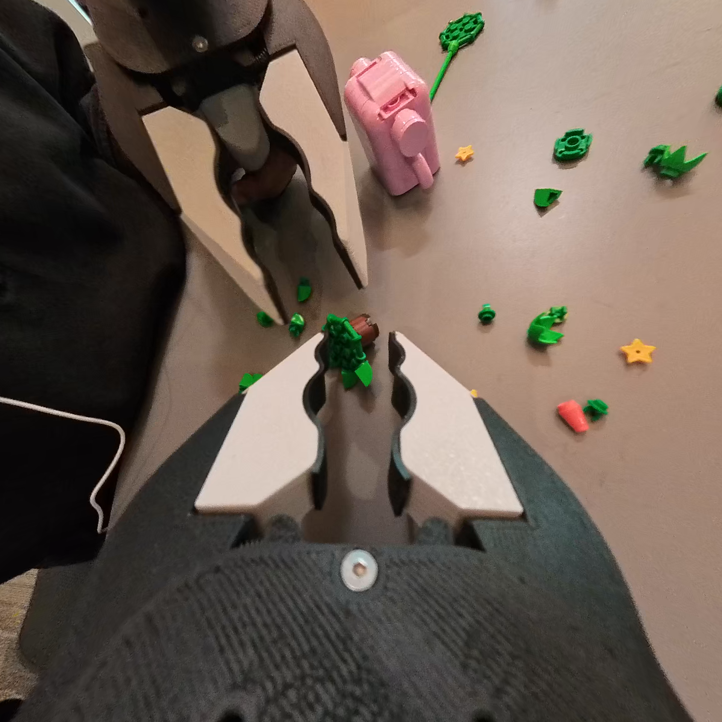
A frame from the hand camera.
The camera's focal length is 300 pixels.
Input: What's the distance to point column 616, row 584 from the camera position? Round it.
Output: Maybe 5 centimeters.
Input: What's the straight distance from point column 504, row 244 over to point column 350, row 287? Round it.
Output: Somewhere around 9 centimeters.
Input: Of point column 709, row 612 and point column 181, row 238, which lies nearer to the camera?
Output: Point column 709, row 612 is closest.
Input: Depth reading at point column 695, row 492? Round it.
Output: I'd say 10 centimeters.
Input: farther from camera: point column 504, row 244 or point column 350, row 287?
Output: The farther one is point column 350, row 287.
